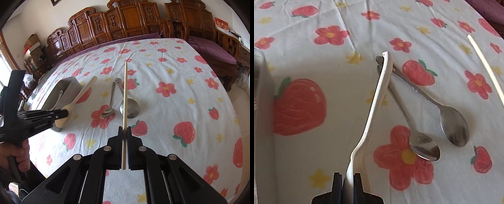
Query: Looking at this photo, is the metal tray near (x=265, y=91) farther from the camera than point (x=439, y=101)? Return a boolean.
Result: false
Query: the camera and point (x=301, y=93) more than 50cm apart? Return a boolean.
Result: false
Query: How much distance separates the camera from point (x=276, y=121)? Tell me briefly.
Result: Looks like 19.5cm.
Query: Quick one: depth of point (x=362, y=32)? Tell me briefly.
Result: Approximately 30.9cm.
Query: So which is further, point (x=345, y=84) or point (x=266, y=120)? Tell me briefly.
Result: The more distant is point (x=345, y=84).
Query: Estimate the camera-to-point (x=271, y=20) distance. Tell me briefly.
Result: It's roughly 30.6cm from the lens.
